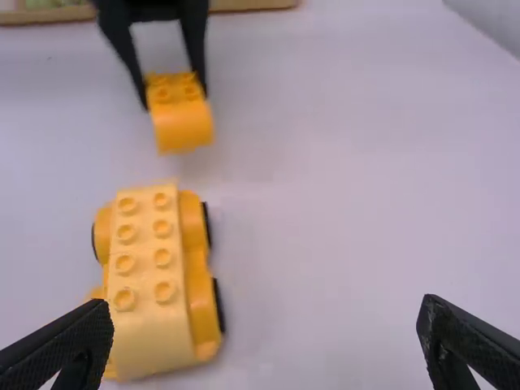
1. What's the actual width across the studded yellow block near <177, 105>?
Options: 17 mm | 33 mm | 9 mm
33 mm
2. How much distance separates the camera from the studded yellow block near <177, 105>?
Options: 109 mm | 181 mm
181 mm
